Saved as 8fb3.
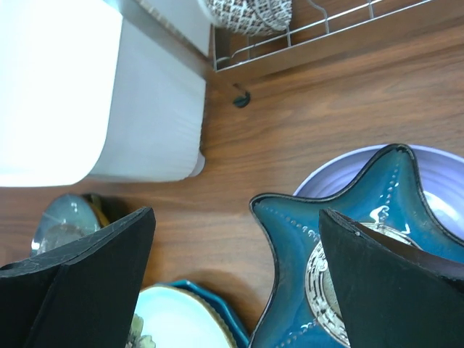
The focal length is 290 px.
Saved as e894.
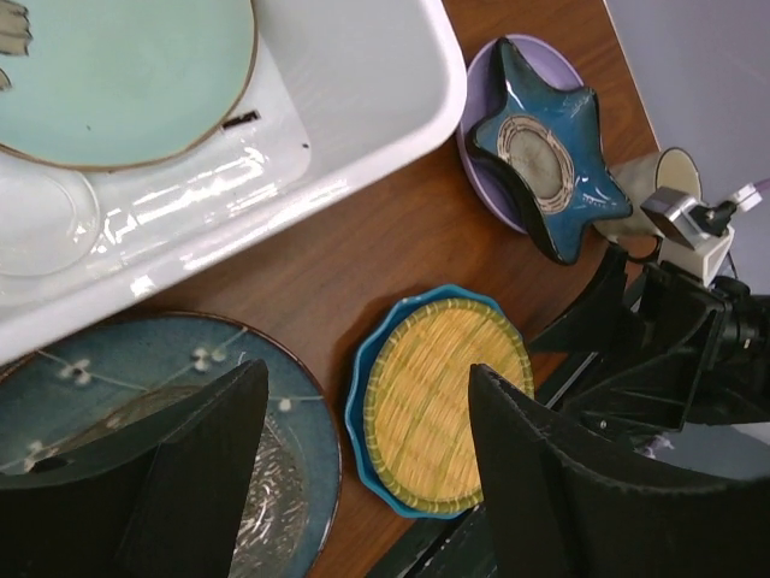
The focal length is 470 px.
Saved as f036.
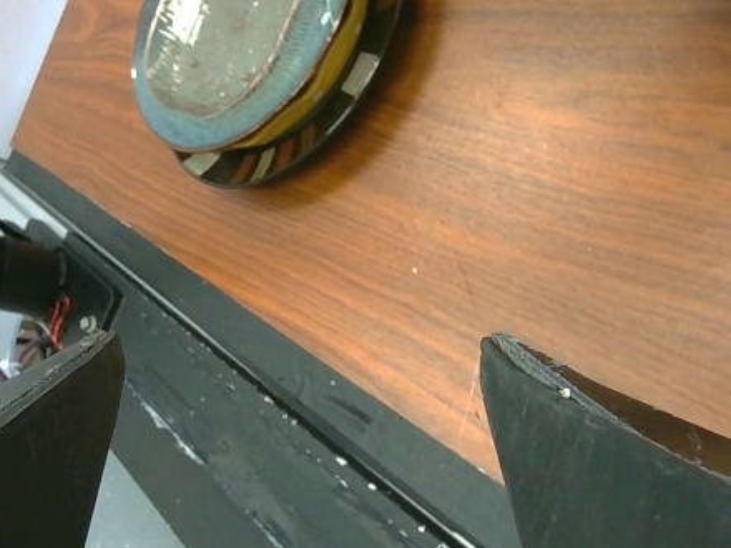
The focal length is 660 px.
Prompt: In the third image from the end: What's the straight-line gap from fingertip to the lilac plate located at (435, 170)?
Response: 18.4 cm.

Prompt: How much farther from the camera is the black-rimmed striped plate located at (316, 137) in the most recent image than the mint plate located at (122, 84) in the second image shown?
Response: 10.5 cm.

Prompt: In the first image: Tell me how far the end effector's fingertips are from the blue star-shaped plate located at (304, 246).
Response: 13.8 cm.

